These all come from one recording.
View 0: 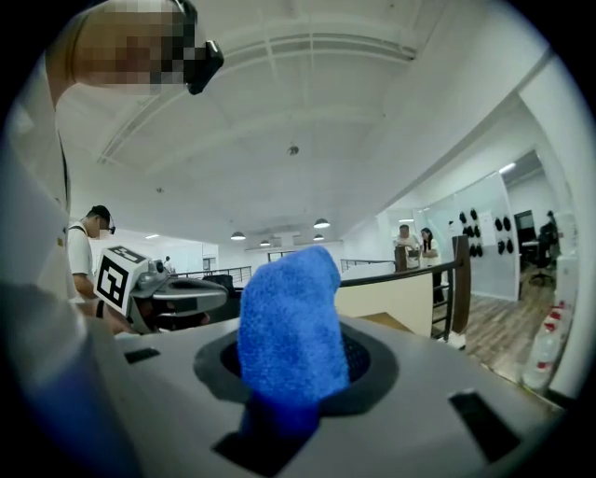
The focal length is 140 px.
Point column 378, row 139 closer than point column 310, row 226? yes
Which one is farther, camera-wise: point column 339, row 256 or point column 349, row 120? point column 339, row 256
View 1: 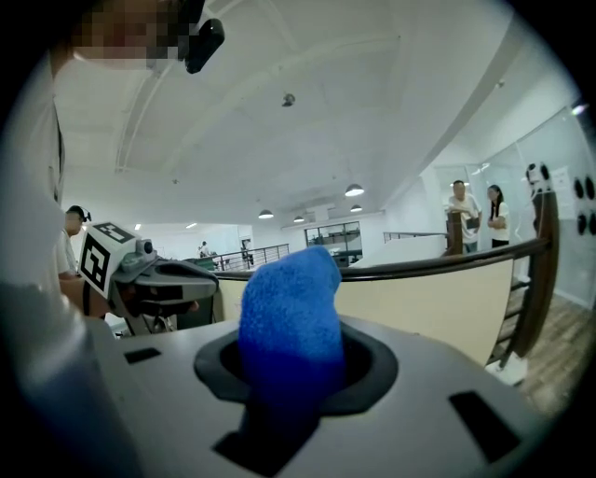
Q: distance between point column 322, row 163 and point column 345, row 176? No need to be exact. about 1.1 metres
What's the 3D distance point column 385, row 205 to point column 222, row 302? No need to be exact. about 6.5 metres
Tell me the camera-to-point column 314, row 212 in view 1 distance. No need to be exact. about 6.8 metres
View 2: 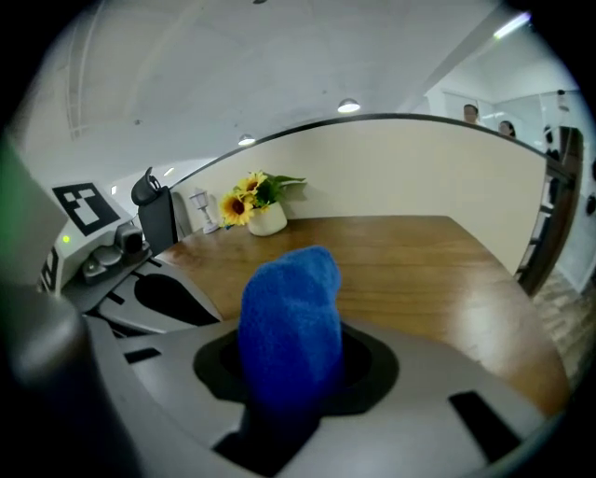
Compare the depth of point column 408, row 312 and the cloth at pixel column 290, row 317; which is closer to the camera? the cloth at pixel column 290, row 317
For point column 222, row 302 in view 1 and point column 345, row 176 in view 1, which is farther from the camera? point column 345, row 176 in view 1
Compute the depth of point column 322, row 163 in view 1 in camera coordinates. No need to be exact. about 3.7 metres
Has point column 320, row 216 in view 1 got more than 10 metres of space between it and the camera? no
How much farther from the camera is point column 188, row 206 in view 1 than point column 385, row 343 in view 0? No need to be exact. 3.6 metres
